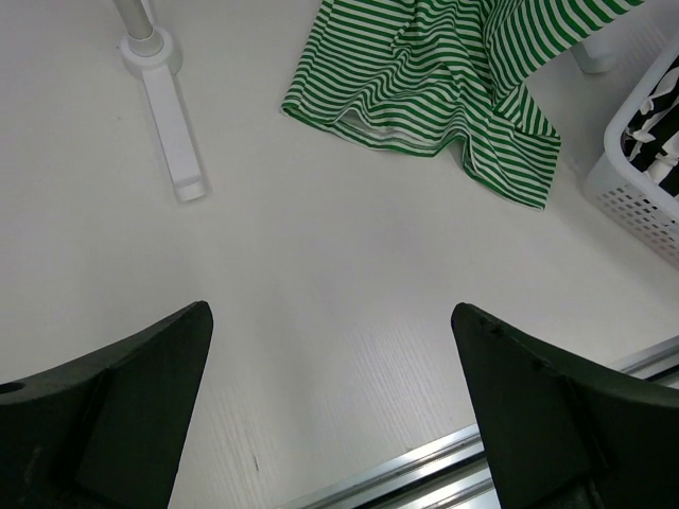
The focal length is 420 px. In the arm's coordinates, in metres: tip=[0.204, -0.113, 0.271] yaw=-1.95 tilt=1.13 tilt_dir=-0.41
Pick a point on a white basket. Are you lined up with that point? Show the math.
White basket: at (616, 186)
Spot straight below the gripper: (317, 348)
Gap right in the image ≈ 0.284 m
Gap up in the image ≈ 0.154 m
Image right, in the arm's axes = (cos(yaw), sin(yaw)) = (cos(-1.95), sin(-1.95)) = (-0.370, -0.929)
Image up, in the arm's axes = (-sin(yaw), cos(yaw)) = (0.929, -0.370)
Move = gap right × image right + gap up × image up = 0.284 × (-0.370, -0.929) + 0.154 × (0.929, -0.370) = (0.038, -0.321) m
New position = tip + move = (0.204, -0.113) + (0.038, -0.321) = (0.242, -0.434) m
Distance to move = √(0.038² + (-0.321)²) = 0.323 m
Lined up (within 0.02 m)? 0.323 ≥ 0.02, so no
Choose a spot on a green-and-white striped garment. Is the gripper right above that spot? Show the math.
Green-and-white striped garment: at (408, 76)
Spot straight below the gripper: (317, 348)
Gap right in the image ≈ 0.093 m
Gap up in the image ≈ 0.298 m
Image right, in the arm's axes = (cos(yaw), sin(yaw)) = (cos(-1.95), sin(-1.95)) = (-0.370, -0.929)
Image up, in the arm's axes = (-sin(yaw), cos(yaw)) = (0.929, -0.370)
Move = gap right × image right + gap up × image up = 0.093 × (-0.370, -0.929) + 0.298 × (0.929, -0.370) = (0.242, -0.197) m
New position = tip + move = (0.204, -0.113) + (0.242, -0.197) = (0.446, -0.310) m
Distance to move = √(0.242² + (-0.197)²) = 0.312 m
Lined up (within 0.02 m)? 0.312 ≥ 0.02, so no
